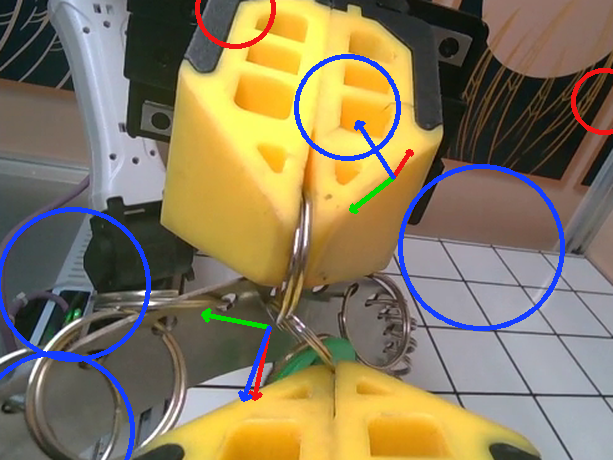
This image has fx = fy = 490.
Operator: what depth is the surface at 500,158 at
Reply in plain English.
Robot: Somewhere near 82.5 cm.
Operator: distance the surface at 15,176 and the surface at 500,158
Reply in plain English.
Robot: My estimate is 74.4 cm.
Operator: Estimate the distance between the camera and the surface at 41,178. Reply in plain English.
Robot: Somewhere near 68.4 cm.
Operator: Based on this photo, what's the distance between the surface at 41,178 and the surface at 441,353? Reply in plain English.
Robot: Close to 57.7 cm.
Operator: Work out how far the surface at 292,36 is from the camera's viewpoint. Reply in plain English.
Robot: 10.6 cm from the camera.
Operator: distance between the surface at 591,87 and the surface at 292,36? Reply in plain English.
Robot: Looks like 83.6 cm.
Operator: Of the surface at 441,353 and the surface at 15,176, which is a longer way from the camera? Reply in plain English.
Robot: The more distant is the surface at 15,176.
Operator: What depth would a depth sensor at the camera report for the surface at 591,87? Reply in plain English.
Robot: About 77.2 cm from the camera.
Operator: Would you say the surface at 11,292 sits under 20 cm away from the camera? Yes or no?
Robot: no
